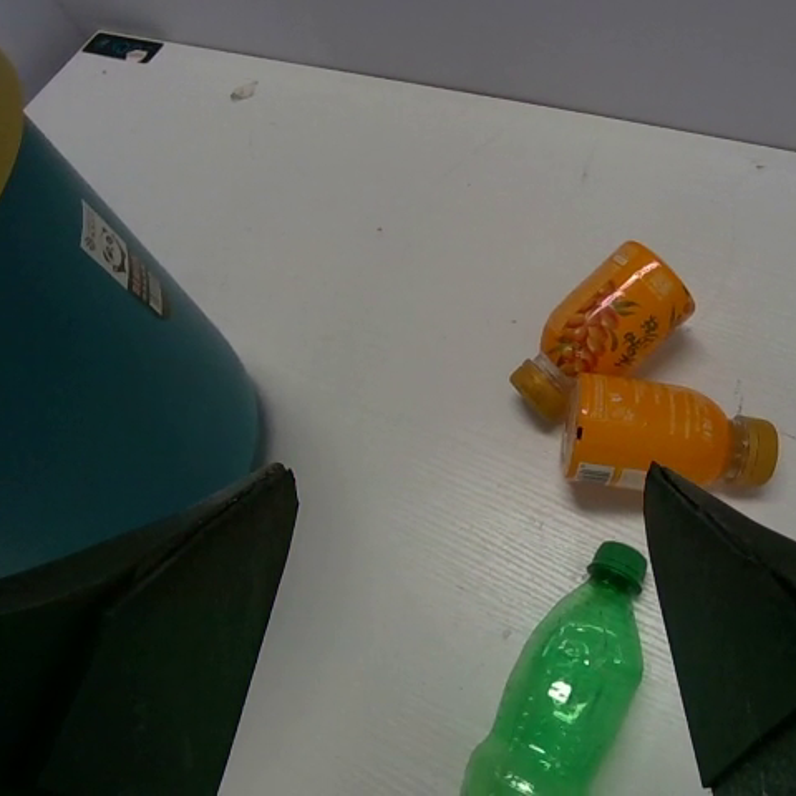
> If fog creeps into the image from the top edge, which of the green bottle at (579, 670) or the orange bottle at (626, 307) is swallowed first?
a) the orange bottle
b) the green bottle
a)
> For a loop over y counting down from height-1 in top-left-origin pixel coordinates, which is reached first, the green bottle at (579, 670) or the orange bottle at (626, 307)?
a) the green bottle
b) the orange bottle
a)
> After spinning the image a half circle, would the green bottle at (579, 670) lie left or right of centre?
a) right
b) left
b)
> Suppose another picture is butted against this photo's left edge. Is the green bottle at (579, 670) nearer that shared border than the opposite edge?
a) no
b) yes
a)
